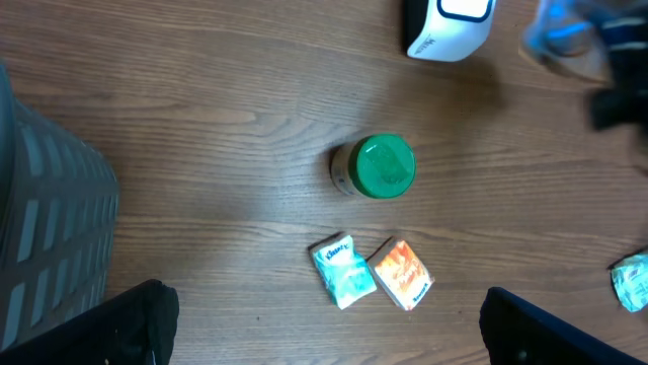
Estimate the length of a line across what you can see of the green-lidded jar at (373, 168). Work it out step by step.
Actual size ≈ 6.1 cm
Endpoints: (373, 135), (373, 198)
Size in pixels = 198 - 135 = 63 px
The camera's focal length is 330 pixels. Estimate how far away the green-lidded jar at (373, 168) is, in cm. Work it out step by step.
Depth = focal length · actual size / size in pixels = 330 · 6.1 / 63 = 32.0 cm
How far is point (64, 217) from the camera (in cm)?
18.2
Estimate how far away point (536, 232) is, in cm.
48.6
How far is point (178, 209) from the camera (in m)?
0.353
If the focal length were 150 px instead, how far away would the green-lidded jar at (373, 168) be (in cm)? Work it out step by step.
Depth = focal length · actual size / size in pixels = 150 · 6.1 / 63 = 14.5 cm
